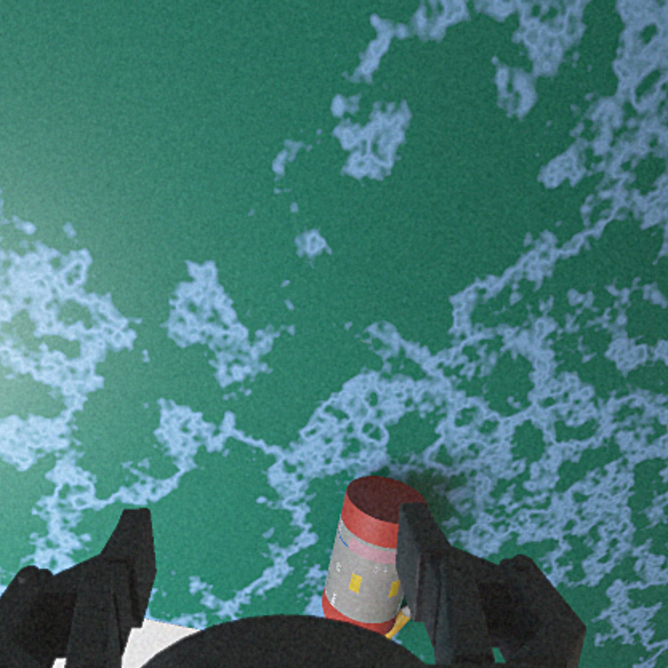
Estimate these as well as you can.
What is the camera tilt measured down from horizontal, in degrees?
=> 68
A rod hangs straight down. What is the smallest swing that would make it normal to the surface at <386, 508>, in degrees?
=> 90
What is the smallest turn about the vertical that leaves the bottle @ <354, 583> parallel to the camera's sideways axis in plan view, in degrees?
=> 80
